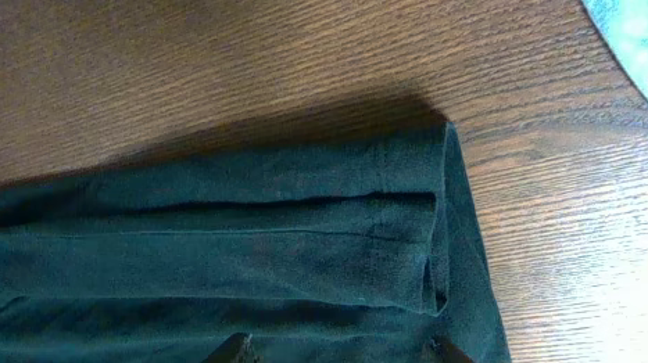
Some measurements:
Q1. Guess how far the spot at (559, 75) is from the lens. Report lengths in meters. Answer in JSON.
A1. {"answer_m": 0.160}

Q2. Taking depth into account, what's the distance between the spot at (290, 273) and the spot at (484, 272) (meters)? Answer in JSON.
A2. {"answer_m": 0.082}

Q3. How much distance separates the camera from the spot at (484, 272) (meters)? Answer in JSON.
A3. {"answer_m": 0.185}

Q4. What is the distance between the spot at (158, 65) and the spot at (444, 355), measured point to point (meters)? Answer in JSON.
A4. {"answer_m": 0.176}

Q5. Please determine how far apart the spot at (507, 305) and the spot at (254, 258) are. Report lengths in meters. Answer in JSON.
A5. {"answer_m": 0.111}

Q6. I need to know which of the spot at (290, 273) and the spot at (444, 355) is farther from the camera. Answer in JSON.
A6. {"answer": "spot at (290, 273)"}

Q7. Tell me how far into the scene the spot at (158, 65) sits, measured from the camera. Report lengths in meters. Answer in JSON.
A7. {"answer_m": 0.203}

